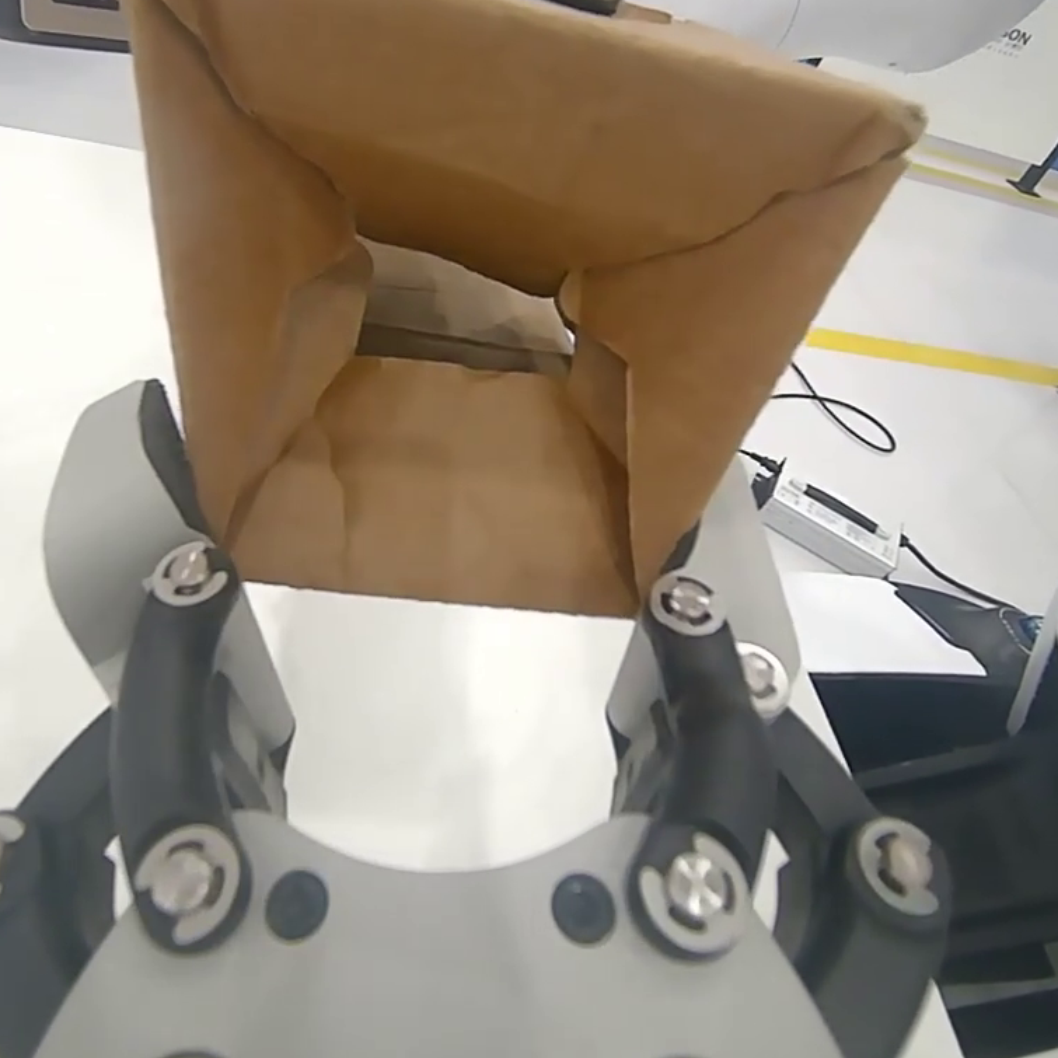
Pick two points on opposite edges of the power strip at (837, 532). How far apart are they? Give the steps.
True span: about 25.0 cm
Edge pixels: (769, 498), (897, 563)
Span in the image = sqrt((897 - 769)^2 + (563 - 498)^2) = 144 px
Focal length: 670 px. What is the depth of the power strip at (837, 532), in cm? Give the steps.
Distance = focal length * true span / span in the image = 670 * 25.0 / 144 = 116.3 cm
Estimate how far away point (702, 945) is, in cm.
5.2
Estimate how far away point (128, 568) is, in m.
0.085
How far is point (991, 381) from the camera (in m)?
1.860
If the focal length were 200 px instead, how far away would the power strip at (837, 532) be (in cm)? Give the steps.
Distance = focal length * true span / span in the image = 200 * 25.0 / 144 = 34.7 cm
